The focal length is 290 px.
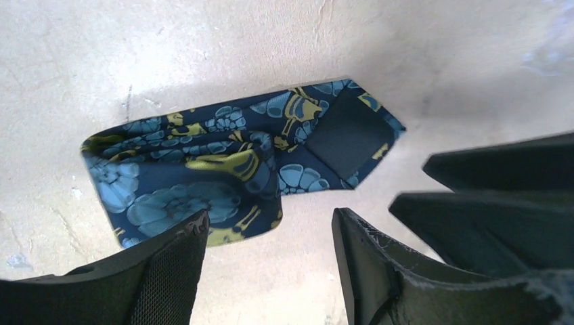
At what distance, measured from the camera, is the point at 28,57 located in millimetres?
174

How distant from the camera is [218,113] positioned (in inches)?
7.43

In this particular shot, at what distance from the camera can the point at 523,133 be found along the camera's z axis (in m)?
0.214

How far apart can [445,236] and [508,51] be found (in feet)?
0.485

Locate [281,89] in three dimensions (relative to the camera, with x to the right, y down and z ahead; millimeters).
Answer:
(-7, -50, 191)

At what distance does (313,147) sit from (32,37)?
182 mm

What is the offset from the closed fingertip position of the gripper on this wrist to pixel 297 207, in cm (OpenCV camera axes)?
(1.2, 0.8, 7.9)

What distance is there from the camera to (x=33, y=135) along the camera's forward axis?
191 millimetres

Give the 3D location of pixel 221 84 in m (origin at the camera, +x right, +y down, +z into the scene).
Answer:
(-0.045, -0.052, 0.187)

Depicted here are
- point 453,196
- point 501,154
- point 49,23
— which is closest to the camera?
point 453,196

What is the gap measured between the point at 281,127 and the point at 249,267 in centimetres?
12.9

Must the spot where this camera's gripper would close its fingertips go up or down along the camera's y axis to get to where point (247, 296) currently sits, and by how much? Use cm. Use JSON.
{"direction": "down", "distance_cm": 9.2}

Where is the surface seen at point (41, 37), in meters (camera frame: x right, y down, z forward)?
(-0.148, -0.075, 0.170)

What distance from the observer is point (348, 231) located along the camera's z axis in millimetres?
129

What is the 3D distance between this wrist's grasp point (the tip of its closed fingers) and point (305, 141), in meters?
0.067

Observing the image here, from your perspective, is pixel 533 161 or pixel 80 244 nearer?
pixel 533 161

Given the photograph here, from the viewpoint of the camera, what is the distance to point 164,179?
0.150m

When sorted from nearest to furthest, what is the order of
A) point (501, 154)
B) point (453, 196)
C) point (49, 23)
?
point (453, 196) → point (501, 154) → point (49, 23)

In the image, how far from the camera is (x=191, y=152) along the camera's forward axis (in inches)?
6.76

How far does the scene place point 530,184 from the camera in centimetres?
13.7

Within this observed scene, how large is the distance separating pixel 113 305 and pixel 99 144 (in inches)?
5.18

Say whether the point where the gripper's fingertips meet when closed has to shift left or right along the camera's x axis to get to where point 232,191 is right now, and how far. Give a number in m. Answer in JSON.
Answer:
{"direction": "left", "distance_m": 0.025}

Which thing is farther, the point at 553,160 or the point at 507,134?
the point at 507,134

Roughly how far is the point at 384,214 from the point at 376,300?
15.3cm

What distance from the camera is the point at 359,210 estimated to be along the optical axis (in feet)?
0.760

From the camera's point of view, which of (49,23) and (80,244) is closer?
(49,23)

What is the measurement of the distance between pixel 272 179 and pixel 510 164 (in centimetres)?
12.2
